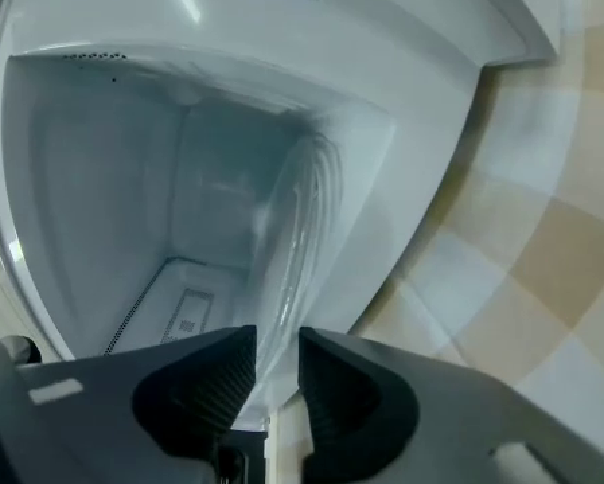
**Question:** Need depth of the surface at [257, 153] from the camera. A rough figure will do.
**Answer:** 26 cm

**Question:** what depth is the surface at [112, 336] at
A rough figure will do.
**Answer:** 17 cm

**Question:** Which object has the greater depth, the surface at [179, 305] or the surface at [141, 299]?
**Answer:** The surface at [179, 305]

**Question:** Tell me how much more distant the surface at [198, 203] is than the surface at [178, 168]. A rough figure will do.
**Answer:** 6 cm

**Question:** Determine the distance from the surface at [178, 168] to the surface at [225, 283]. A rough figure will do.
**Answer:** 22 cm

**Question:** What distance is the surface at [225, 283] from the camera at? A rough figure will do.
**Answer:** 36 cm

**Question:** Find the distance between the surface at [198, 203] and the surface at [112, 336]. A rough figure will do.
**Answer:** 22 cm

